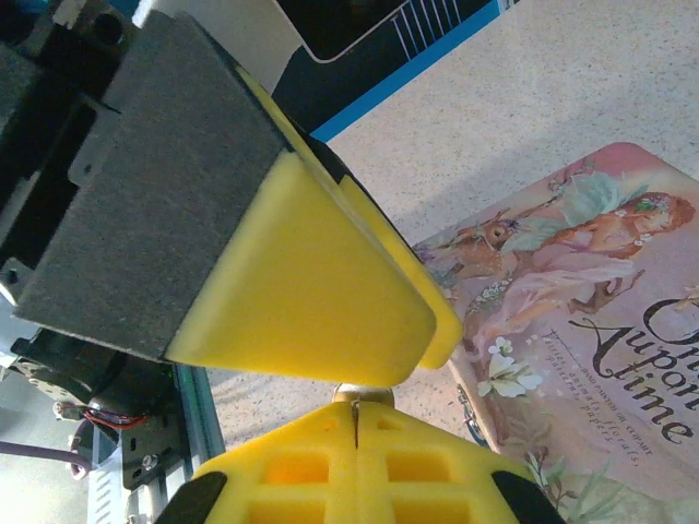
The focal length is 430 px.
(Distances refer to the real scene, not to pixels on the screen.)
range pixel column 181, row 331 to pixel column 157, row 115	3.3 cm
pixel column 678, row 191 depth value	25.1 cm
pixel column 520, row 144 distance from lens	46.6 cm
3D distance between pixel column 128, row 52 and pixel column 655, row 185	29.3 cm
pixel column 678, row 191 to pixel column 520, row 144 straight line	23.2 cm
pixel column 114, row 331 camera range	6.4 cm
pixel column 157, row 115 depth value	6.4 cm
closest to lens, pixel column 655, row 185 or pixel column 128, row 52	pixel column 128, row 52
